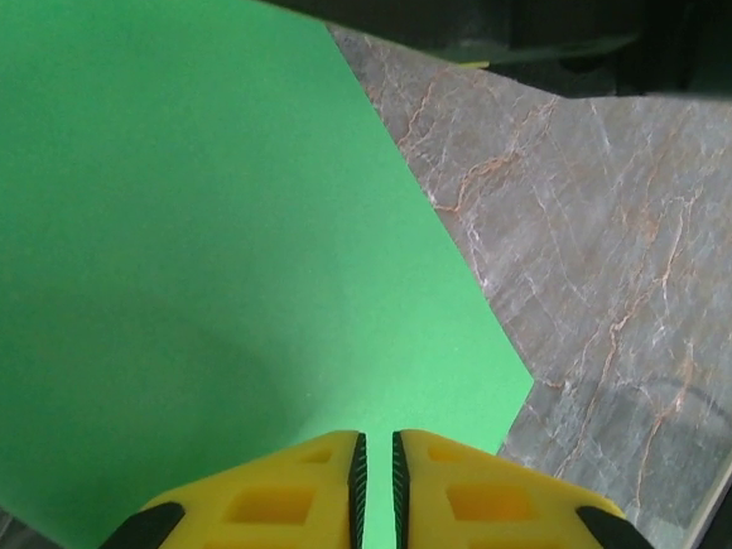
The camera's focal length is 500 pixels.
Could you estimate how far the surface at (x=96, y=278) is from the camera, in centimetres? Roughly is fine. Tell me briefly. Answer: Seen from the camera, the surface at (x=96, y=278) lies at a depth of 8 cm.
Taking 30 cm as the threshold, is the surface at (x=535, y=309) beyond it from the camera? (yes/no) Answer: no
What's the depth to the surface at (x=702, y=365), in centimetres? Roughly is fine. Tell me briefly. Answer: The surface at (x=702, y=365) is at a depth of 25 cm.
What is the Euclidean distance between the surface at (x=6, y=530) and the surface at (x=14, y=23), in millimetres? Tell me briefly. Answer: Measured point to point, the surface at (x=6, y=530) and the surface at (x=14, y=23) are 73 mm apart.
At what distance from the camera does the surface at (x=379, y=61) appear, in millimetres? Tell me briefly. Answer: In this image, the depth of the surface at (x=379, y=61) is roughly 108 mm.
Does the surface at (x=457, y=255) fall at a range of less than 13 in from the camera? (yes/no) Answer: yes
